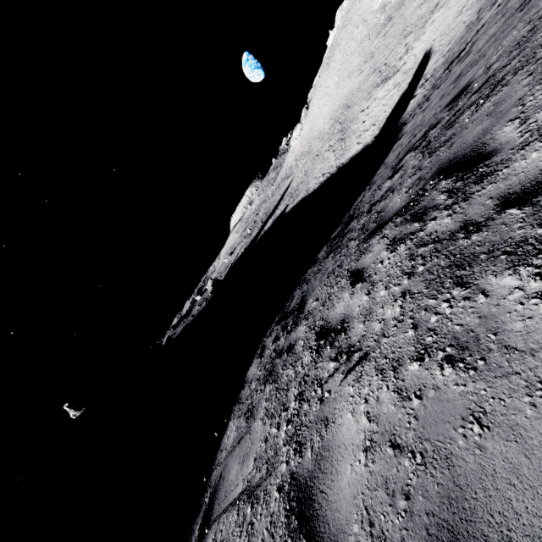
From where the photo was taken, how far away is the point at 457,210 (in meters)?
2.84

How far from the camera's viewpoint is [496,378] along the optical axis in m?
1.50

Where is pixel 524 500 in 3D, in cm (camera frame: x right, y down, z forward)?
(105, 95, 112)

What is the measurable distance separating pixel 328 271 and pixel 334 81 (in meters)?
71.7

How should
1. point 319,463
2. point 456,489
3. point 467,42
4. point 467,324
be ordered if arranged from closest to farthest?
point 456,489 < point 467,324 < point 319,463 < point 467,42

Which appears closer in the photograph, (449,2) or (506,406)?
(506,406)

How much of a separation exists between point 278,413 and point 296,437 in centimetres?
92

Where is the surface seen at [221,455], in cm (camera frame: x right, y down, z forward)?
(-91, 339, 499)

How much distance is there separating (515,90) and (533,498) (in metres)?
4.21

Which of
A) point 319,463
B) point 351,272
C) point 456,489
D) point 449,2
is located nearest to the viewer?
point 456,489

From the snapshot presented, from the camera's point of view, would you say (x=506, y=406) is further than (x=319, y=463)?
No

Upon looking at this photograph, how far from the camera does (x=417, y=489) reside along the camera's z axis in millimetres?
1520

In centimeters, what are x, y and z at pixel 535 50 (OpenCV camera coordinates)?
(344, -287, 352)

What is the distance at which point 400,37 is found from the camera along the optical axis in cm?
3459

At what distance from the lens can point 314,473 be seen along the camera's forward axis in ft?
7.82

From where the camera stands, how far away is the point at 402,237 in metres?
3.59

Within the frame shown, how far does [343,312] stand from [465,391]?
231 cm

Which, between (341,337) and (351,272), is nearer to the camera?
(341,337)

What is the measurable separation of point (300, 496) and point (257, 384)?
3454 mm

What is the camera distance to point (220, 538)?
10.4 feet

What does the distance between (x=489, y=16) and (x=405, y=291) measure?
52.8 feet

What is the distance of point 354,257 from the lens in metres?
4.99

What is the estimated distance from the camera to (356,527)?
171 centimetres
